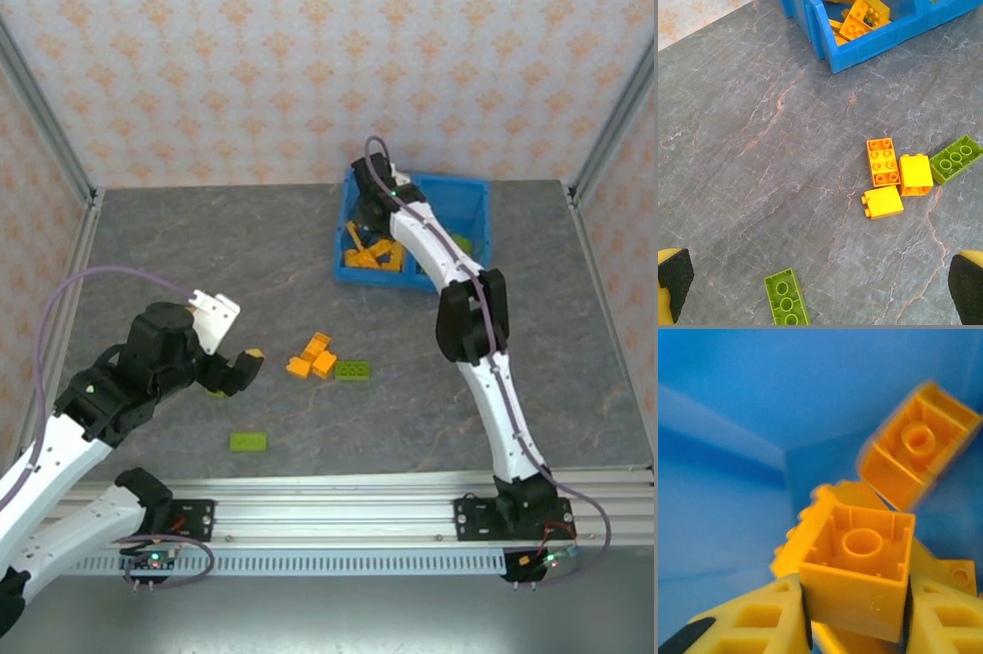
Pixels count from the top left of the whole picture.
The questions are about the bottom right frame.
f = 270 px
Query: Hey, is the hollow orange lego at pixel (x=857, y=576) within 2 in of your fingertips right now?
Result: yes
